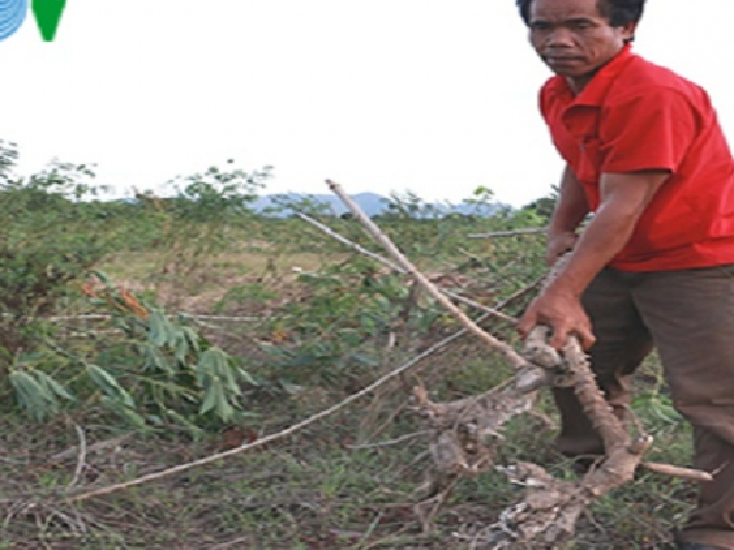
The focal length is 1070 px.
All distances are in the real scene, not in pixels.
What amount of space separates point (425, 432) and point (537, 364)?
0.44 meters

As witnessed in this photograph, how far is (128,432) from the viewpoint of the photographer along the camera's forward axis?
341 cm

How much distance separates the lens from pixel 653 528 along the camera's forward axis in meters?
2.72

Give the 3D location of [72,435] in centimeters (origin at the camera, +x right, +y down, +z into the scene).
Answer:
(-93, 51, 340)

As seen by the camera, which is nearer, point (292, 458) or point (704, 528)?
point (704, 528)

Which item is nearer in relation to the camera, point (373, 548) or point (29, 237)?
point (373, 548)

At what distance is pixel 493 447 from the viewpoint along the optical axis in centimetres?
242

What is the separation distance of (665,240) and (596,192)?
195 millimetres

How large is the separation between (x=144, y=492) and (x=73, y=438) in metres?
0.49

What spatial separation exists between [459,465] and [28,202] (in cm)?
194

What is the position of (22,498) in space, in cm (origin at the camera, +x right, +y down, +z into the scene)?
(-93, 61, 291)

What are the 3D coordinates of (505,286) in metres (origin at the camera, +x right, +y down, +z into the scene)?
(0.52, 0.04, 4.04)

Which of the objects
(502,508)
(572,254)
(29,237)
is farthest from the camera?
(29,237)

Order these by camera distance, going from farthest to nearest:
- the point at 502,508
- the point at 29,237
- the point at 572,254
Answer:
the point at 29,237 > the point at 502,508 > the point at 572,254

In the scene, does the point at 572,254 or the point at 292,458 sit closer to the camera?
the point at 572,254

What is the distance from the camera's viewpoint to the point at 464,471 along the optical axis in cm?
241

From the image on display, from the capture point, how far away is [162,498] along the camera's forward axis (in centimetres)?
297

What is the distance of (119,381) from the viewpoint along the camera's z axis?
363 centimetres

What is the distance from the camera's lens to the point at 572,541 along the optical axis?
8.53ft

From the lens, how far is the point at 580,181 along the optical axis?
257 centimetres

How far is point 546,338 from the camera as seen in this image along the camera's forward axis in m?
2.28

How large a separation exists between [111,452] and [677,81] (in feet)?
6.50

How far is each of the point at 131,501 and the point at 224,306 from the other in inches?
55.1
